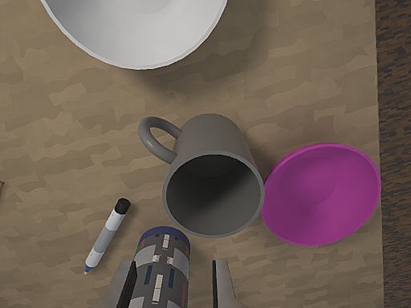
Input: Work out how far the marker at <106, 233> is from the camera's viewpoint. Tell me briefly.
Output: 0.313m.
Input: Pixel <315, 5> closer than the mug at <206, 180>?
Output: Yes
Input: What distance separates pixel <77, 122> from the camera? Tell me briefly.
Output: Around 0.275m.
Input: What distance separates the bowl at <320, 194> from the camera? Tell me briefly.
Output: I'd say 0.309m.
Input: Which one is less deep in the scene, pixel <197, 13> or pixel <26, 207>? Tell me briefly.
Output: Pixel <197, 13> is nearer the lens.
